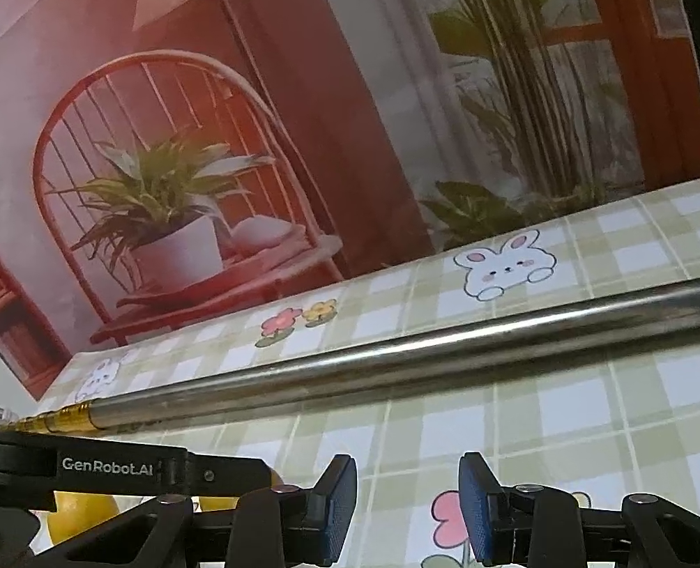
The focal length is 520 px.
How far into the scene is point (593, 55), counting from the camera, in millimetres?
Around 524mm.
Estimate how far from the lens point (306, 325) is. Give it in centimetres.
Around 45.8cm.
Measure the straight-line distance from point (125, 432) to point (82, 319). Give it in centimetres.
Around 47.8cm.
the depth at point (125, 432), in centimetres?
Around 43.8cm.
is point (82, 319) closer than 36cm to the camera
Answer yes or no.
No.
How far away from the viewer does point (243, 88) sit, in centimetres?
Around 61.0cm.
